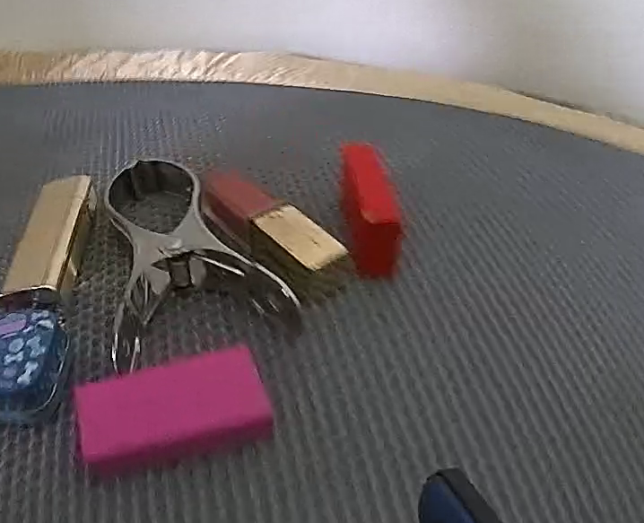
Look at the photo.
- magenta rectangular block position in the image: 172,411
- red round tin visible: N
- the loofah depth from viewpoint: loofah not found
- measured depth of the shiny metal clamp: 23.2 centimetres
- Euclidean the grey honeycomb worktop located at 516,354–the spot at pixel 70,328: 19.7 centimetres
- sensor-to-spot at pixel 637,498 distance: 19.0 centimetres
